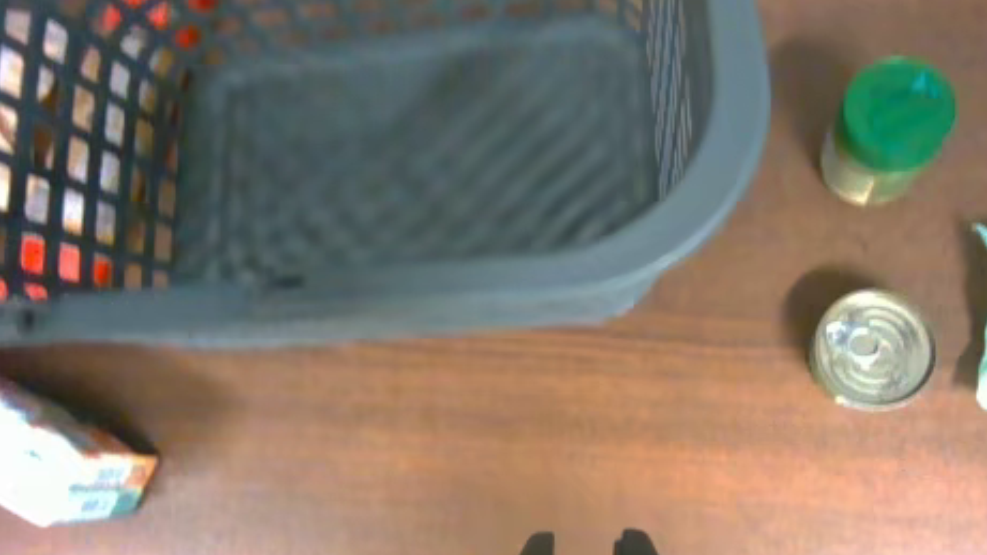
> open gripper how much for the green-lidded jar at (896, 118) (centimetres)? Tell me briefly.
About 6.1 cm, judging by the image.
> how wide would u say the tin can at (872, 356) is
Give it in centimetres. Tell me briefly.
Looks like 7.4 cm.
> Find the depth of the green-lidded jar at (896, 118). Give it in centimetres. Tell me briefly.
I'd estimate 41.7 cm.
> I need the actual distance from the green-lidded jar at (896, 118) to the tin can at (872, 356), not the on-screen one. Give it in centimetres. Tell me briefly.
Estimated: 14.8 cm.
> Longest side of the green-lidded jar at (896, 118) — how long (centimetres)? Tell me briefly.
Approximately 9.8 cm.
